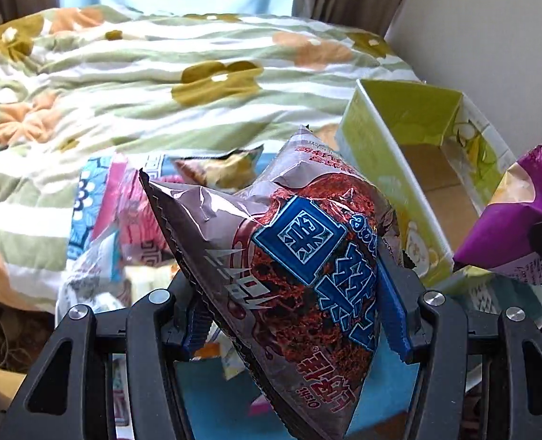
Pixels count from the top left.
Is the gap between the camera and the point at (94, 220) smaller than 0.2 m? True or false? False
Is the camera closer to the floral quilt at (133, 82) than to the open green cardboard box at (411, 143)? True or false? False
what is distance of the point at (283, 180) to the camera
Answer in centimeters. 10 cm
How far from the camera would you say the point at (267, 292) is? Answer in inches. 3 in
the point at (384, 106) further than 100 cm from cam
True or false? False
